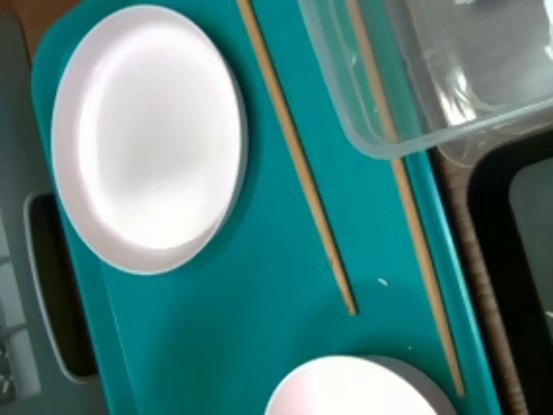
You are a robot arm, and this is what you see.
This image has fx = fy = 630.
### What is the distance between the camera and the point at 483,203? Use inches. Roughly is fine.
13in.

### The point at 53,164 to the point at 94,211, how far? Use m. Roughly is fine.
0.05m.

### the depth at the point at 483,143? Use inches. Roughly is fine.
13in.

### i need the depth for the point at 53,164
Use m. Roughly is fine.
0.51m.

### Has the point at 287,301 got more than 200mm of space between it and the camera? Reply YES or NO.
YES.

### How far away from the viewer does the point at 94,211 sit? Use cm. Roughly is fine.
50cm.

